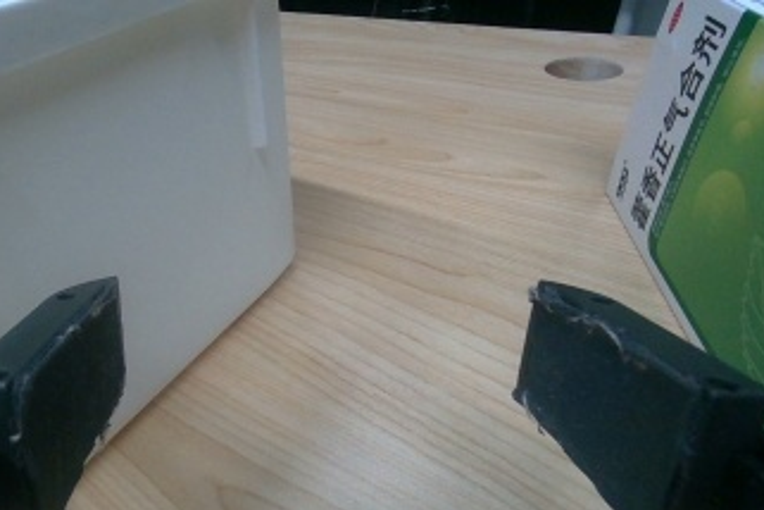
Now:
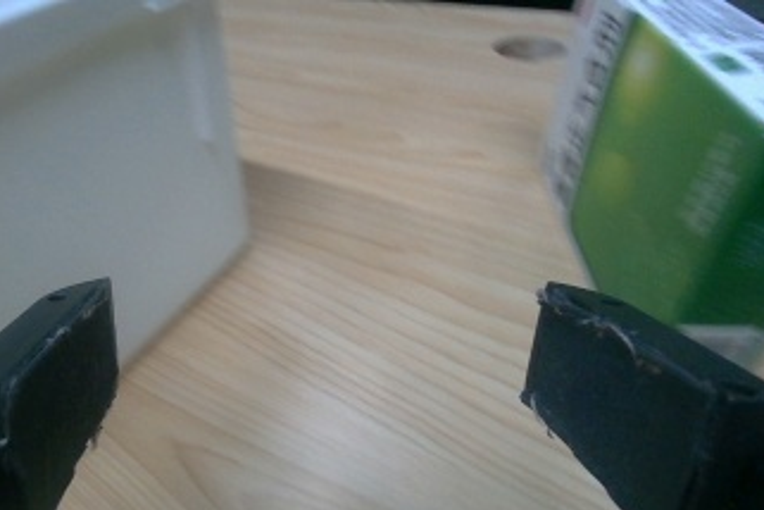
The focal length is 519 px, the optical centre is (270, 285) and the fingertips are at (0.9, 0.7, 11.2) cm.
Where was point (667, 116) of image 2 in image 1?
out of view
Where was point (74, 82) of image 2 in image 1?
[124, 72]
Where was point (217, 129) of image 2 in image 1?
[271, 135]
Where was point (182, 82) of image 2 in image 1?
[236, 81]
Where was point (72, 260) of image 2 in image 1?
[100, 270]
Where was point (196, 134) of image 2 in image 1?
[248, 139]
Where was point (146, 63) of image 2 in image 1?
[201, 57]
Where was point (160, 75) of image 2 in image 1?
[213, 73]
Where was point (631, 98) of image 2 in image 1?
[743, 108]
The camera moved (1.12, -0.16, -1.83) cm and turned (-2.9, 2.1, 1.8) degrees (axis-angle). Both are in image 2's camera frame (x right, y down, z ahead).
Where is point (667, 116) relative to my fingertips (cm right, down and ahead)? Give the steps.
Match in image 1: out of view, so can't triangulate
Estimated depth ≈ 14.7 cm
Right of the camera ≈ 11.4 cm
Down from the camera ≈ -4.8 cm
From the fingertips = (right, down, depth) - fingertips = (11.4, -4.8, 14.7) - (0.9, 0.7, 11.2) = (10.5, -5.5, 3.5) cm
Is that point where the fingertips would close? no
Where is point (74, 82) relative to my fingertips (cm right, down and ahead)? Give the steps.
Match in image 1: (124, 72)
Lens distortion: small
Without the rotation = (124, 72) rotated by (2.9, -2.1, -1.8) degrees = (92, 43)
Shift in y = 43 - 82 = -39 px
Pixels from centre = 43 - 285 = -242 px
Depth = (focal length * move down - pixels from centre * move ahead) / shift = (519 * (-0.16) - (-242) * (-1.83)) / (-39) = (-83.04 - 442.86) / (-39) = -525.9 / (-39) = 13.5 cm
Right of the camera = (x - centre x) * depth / focal length = (74 - 270) * 13.5 / 519 = -5.1 cm
Down from the camera = (y - centre y) * depth / focal length = (82 - 285) * 13.5 / 519 = -5.3 cm
From the fingertips = (right, down, depth) - fingertips = (-5.1, -5.3, 13.5) - (0.9, 0.7, 11.2) = (-6.0, -6.0, 2.3) cm
Is that point where the fingertips would close? no
